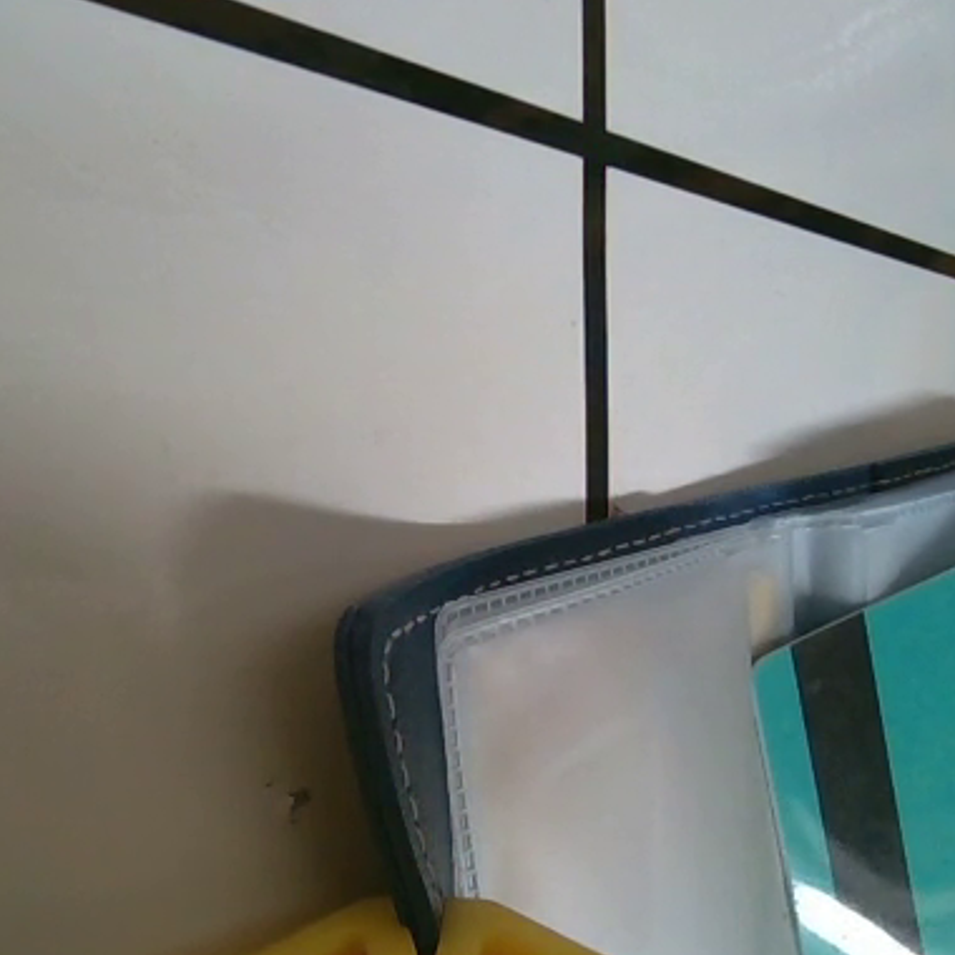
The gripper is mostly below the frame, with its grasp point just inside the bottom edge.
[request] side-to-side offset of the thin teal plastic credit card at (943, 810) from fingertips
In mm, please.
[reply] right: 73
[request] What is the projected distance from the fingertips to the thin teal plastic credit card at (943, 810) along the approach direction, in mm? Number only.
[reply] 42
